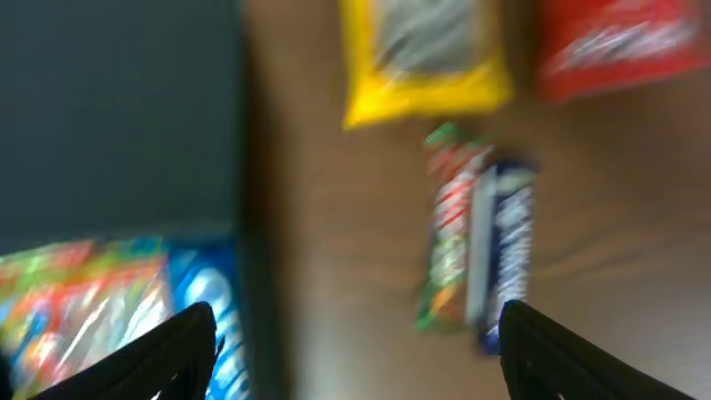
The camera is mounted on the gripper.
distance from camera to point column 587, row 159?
283 millimeters
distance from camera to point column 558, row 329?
74 millimeters
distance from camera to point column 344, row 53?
274 millimeters
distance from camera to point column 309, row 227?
272 millimeters
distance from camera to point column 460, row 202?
268 millimeters
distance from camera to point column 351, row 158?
273 millimeters
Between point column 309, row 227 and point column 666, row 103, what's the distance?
300 millimeters
